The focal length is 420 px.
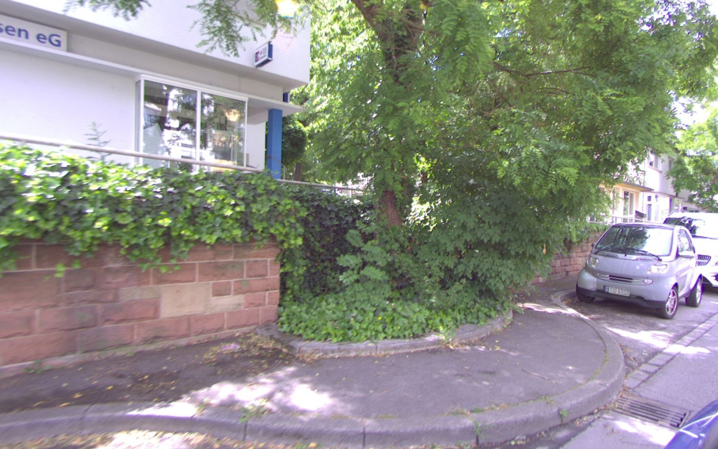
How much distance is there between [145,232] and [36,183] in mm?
839

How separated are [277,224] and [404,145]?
168 cm

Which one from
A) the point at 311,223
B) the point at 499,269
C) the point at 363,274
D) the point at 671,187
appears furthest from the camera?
the point at 671,187

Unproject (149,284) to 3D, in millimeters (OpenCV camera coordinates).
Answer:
(-1958, 542, 3895)

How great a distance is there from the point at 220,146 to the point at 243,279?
21.8 ft

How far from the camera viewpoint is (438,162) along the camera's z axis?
542 centimetres

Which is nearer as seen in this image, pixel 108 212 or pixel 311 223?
pixel 108 212

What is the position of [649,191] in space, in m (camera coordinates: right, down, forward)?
(17.93, -1.98, 25.83)

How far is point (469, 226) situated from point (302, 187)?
98.6 inches

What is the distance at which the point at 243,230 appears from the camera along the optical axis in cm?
429

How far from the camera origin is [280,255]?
4794 mm

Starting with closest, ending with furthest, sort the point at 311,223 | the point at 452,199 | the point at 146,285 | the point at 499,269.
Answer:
the point at 146,285, the point at 499,269, the point at 452,199, the point at 311,223

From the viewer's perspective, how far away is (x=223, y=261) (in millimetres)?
4371

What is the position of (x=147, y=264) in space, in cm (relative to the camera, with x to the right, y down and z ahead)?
(-186, 33, 365)

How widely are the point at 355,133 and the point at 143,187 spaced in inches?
85.3

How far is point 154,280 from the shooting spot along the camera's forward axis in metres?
3.94

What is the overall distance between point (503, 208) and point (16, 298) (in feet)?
15.9

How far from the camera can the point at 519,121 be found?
4.16 m

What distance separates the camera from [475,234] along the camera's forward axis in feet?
16.6

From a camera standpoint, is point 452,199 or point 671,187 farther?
point 671,187

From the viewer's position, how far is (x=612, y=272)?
742cm

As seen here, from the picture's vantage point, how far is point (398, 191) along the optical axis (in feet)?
18.0

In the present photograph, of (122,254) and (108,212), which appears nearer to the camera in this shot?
(108,212)
